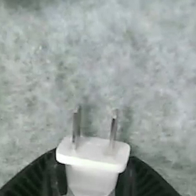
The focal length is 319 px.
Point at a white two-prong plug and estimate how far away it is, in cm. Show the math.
Location: (88, 165)
Edges: (56, 153), (117, 178)
Span in pixels = sqrt((117 - 56)**2 + (178 - 153)**2) = 66 px
Physical span ~ 2.3 cm
Distance = focal length * physical span / span in pixels = 319 * 2.3 / 66 = 11.1 cm
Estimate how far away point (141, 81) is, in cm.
10.6
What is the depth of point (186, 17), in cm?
9.5
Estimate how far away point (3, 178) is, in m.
0.131
